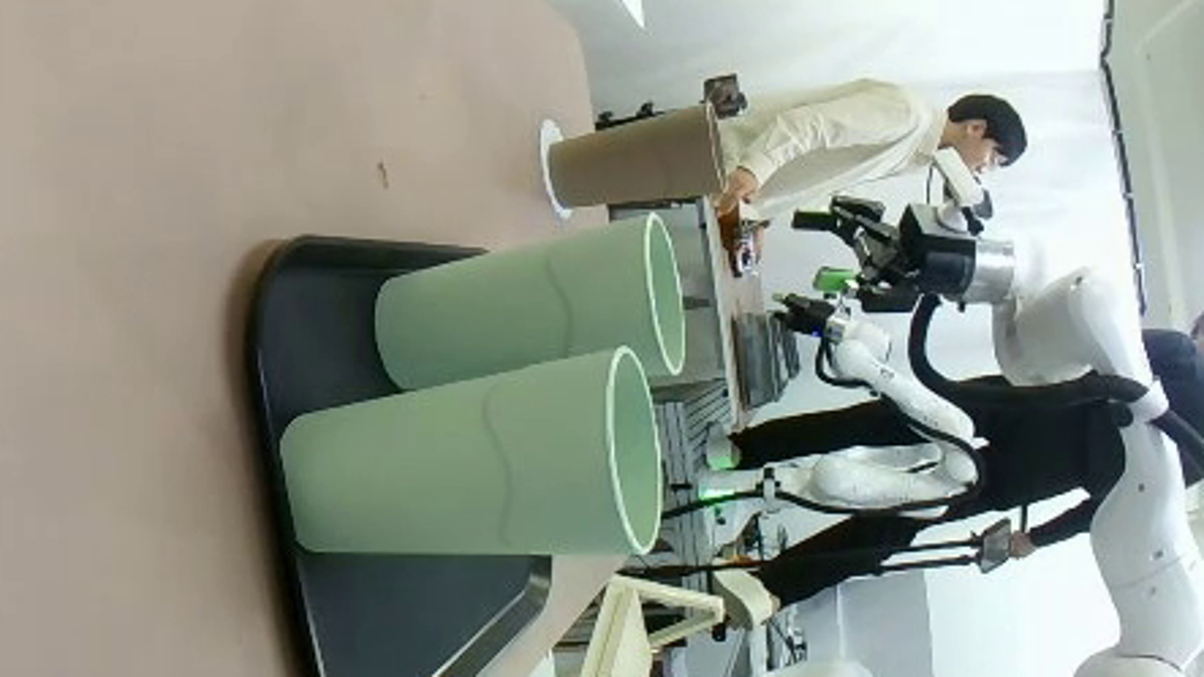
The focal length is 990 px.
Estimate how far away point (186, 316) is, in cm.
36.8
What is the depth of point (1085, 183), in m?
3.750
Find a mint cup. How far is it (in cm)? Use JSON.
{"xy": [539, 458], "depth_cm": 36.6}
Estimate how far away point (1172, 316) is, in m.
3.757
